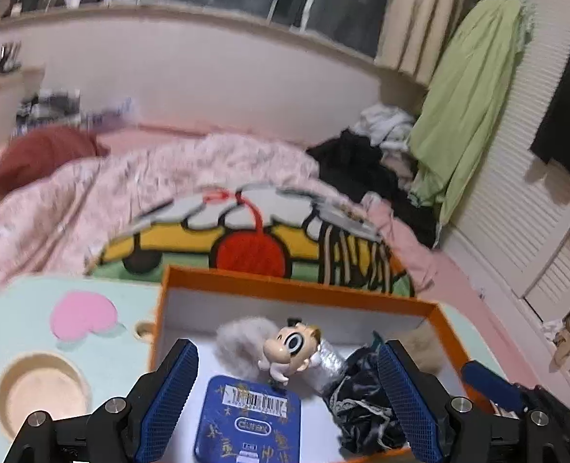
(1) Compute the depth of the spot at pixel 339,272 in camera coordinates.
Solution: 29.1 centimeters
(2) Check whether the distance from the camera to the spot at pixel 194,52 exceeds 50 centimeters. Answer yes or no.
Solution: yes
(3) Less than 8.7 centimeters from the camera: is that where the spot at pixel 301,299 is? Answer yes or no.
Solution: no
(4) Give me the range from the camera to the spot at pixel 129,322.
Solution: 20.3 centimeters
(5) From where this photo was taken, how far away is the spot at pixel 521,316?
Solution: 69.9 centimeters
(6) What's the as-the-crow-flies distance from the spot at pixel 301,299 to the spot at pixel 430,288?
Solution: 73.1 centimeters
